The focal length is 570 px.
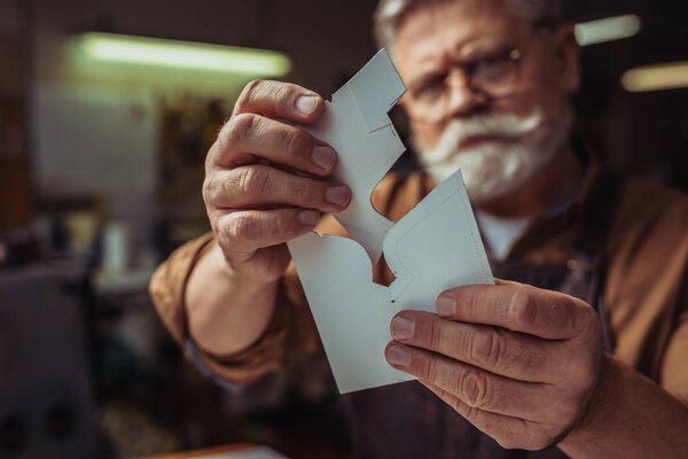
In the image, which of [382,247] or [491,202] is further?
[491,202]

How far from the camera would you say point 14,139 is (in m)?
2.53

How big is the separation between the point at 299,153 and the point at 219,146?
8cm

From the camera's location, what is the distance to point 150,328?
97.4 inches

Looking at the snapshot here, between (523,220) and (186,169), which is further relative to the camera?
(186,169)

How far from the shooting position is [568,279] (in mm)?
686

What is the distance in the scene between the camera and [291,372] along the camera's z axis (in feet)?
9.05

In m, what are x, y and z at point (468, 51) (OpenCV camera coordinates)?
(0.13, -0.19, 0.60)

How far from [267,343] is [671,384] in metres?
0.50

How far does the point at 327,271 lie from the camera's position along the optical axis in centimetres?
40

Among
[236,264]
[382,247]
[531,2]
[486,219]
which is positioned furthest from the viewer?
[486,219]

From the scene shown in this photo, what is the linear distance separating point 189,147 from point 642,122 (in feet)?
8.96

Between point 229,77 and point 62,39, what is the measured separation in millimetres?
851

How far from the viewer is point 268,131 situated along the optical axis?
40 centimetres

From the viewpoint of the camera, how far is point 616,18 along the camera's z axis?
10.2ft

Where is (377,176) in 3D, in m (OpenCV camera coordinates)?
(0.02, -0.03, 0.37)

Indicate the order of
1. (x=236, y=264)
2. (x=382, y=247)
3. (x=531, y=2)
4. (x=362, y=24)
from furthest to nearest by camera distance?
(x=362, y=24), (x=531, y=2), (x=236, y=264), (x=382, y=247)

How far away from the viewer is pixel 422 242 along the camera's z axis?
1.19 ft

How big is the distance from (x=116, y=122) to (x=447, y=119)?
2.65 m

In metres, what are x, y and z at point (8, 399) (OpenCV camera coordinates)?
(-0.84, 0.43, 1.43)

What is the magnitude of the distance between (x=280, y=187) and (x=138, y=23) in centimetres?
283

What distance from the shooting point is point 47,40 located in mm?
2664

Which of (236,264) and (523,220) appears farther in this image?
(523,220)
